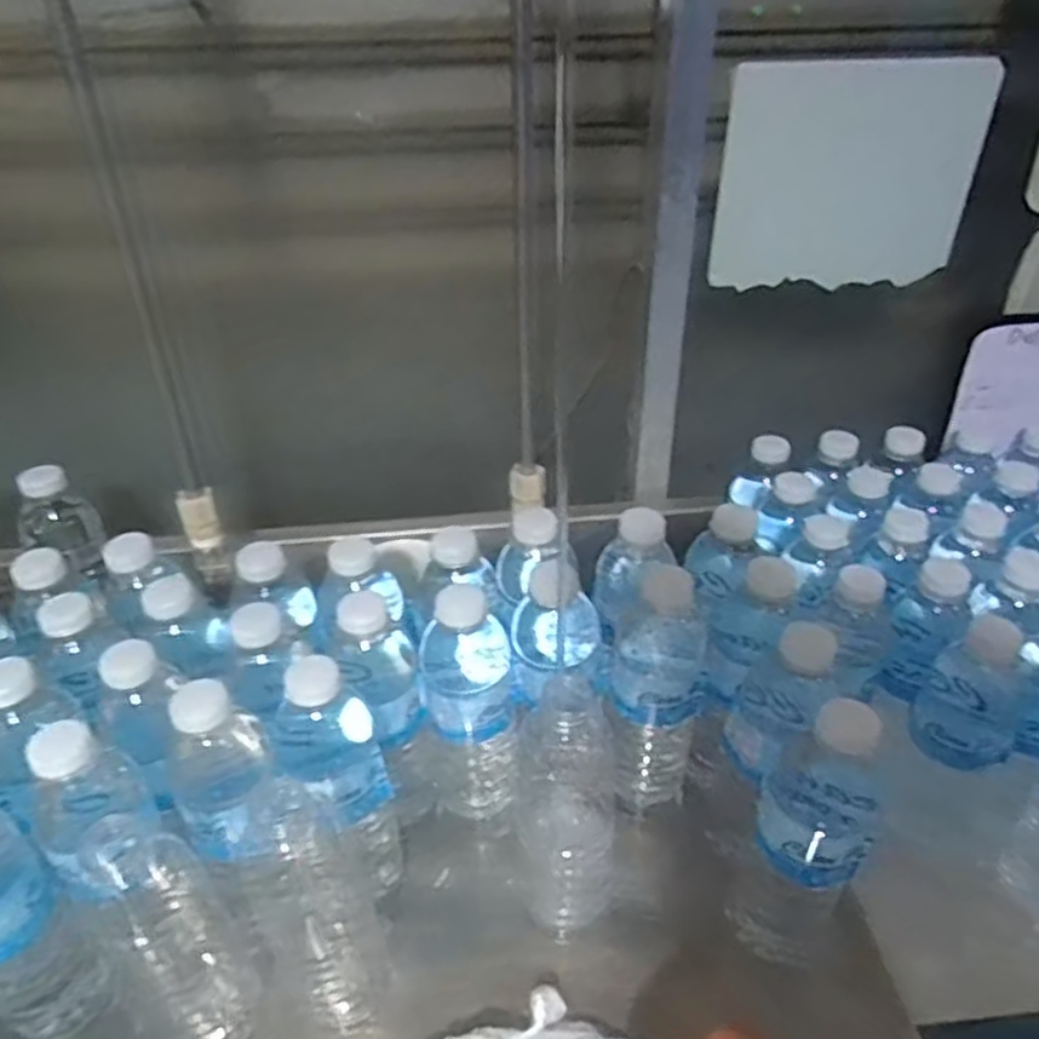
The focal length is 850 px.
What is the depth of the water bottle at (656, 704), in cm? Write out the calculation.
Edge pixels: (675, 564), (633, 813)
Actual size ≈ 17.8 cm
Apparent size = √((675 − 633)² + (813 − 564)²) = 253 px
Depth = focal length × actual size / apparent size = 850 × 17.8 / 253 = 59.8 cm
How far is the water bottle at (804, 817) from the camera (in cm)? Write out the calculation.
Edge pixels: (852, 698), (773, 963)
Actual size ≈ 16.4 cm
Apparent size = √((852 − 773)² + (963 − 698)²) = 277 px
Depth = focal length × actual size / apparent size = 850 × 16.4 / 277 = 50.3 cm
